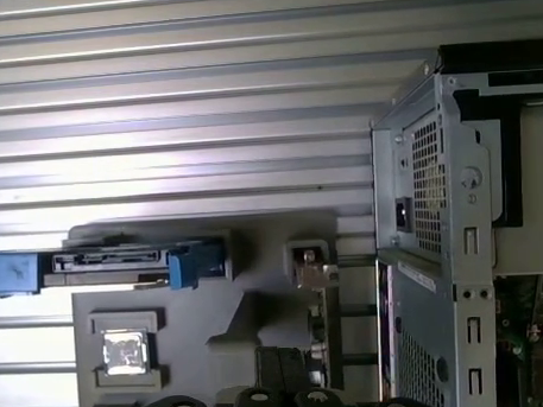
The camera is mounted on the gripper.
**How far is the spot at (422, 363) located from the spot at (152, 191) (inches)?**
9.4

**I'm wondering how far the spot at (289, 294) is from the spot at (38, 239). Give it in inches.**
8.4

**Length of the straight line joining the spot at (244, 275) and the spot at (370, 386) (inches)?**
5.2

